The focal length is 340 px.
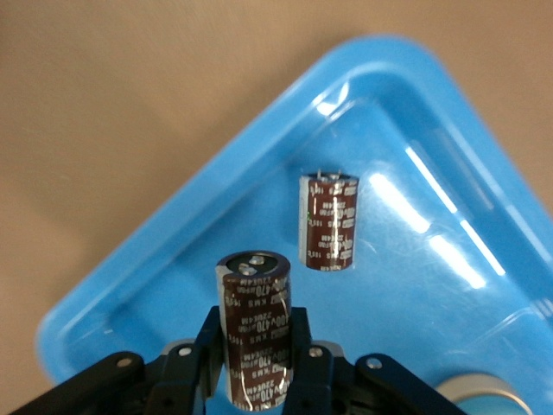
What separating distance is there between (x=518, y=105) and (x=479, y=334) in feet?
0.443

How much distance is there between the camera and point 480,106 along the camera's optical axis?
17.3cm

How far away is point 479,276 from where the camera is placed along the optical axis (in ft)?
0.643

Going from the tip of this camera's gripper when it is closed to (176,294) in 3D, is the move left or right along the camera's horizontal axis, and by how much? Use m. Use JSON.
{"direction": "left", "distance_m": 0.053}

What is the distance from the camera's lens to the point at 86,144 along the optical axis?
0.607 feet

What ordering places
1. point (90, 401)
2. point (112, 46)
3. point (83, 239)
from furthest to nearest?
point (83, 239) > point (112, 46) > point (90, 401)

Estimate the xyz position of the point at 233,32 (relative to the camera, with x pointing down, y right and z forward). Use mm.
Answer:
(-90, -23, 168)

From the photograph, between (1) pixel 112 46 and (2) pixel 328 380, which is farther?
(1) pixel 112 46

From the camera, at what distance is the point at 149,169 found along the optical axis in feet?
0.613

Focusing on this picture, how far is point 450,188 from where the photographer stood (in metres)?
0.180

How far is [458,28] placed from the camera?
0.538 feet

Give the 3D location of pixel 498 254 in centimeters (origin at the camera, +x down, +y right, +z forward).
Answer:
(2.5, 12.5, 18.9)

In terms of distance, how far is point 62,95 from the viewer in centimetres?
17.9

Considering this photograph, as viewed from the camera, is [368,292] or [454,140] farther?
[368,292]

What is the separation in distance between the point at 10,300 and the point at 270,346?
18.7 centimetres

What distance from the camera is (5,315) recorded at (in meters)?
0.214

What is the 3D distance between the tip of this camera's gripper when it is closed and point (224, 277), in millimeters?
55

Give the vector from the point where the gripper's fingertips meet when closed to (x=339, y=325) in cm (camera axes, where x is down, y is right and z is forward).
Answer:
(0.9, 4.8, 4.4)

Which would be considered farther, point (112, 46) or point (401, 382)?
point (112, 46)

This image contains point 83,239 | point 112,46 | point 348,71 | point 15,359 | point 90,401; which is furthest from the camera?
point 15,359

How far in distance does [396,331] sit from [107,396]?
16.7cm

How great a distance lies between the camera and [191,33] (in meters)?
0.169

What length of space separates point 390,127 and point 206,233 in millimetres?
118

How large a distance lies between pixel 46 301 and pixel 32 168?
0.085 meters

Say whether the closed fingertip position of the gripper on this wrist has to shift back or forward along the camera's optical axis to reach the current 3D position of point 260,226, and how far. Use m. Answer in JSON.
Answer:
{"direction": "forward", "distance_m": 0.028}

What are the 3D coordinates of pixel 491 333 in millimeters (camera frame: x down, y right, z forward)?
(76, 131, 205)

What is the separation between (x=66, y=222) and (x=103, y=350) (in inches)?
3.21
